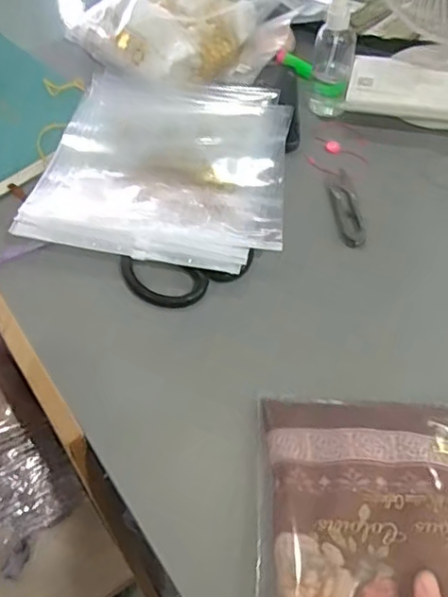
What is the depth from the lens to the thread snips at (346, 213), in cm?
56.2
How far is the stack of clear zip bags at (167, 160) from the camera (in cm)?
58.9
